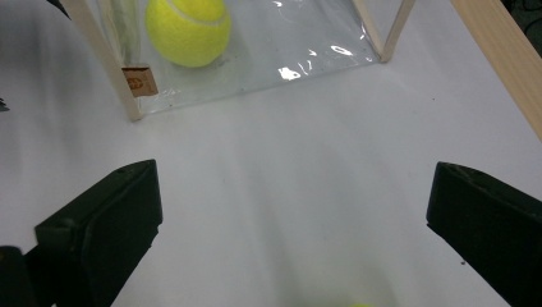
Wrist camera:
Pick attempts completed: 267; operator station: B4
**Question:** Teleop here, how wide is the small tan label near (138,79) so I can set the jaws (millimetres)? Return JSON.
**Answer:** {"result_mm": 18}

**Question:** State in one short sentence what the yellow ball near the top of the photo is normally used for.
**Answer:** It is normally used for playing tennis.

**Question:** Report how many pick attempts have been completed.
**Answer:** 267 pick attempts

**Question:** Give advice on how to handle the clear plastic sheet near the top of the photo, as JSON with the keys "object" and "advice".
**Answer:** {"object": "clear plastic sheet", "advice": "Touch it gently and avoid poking or pulling it, as thin plastic can crease or tear."}

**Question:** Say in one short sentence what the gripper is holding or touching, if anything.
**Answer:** The gripper's jaws are open and don't appear to be holding anything.

